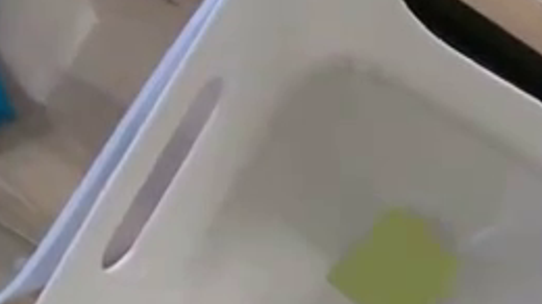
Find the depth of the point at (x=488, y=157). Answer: 22.7 centimetres
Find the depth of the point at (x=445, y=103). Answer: 22.5 centimetres
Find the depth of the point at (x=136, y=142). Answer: 16.4 centimetres
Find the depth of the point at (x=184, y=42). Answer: 16.5 centimetres
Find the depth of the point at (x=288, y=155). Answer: 24.0 centimetres
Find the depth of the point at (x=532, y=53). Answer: 22.9 centimetres
